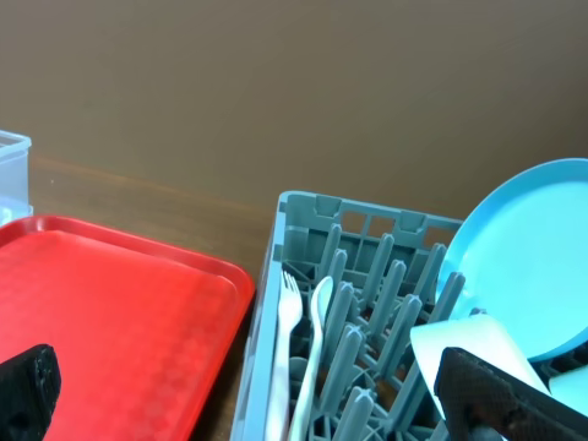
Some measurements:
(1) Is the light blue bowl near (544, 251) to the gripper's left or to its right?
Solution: right
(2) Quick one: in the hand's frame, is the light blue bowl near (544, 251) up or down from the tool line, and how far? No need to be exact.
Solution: down 4 in
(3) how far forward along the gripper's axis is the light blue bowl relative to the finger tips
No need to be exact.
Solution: 9 in
